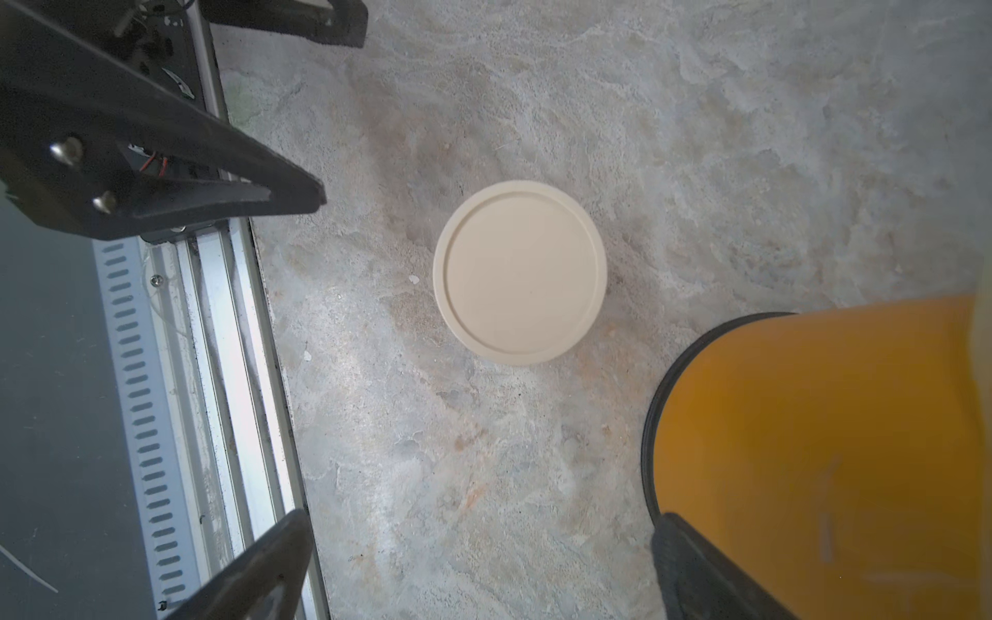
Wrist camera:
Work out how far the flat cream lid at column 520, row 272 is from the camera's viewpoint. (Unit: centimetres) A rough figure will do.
roughly 16 centimetres
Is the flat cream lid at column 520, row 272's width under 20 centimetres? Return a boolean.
true
